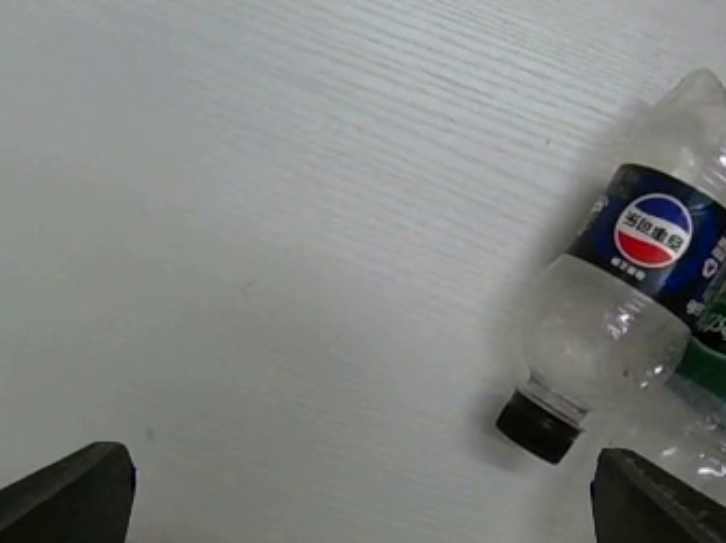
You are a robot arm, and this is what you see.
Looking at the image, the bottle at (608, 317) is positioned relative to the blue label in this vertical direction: down.
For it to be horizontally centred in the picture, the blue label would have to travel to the left.
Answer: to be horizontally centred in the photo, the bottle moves left.
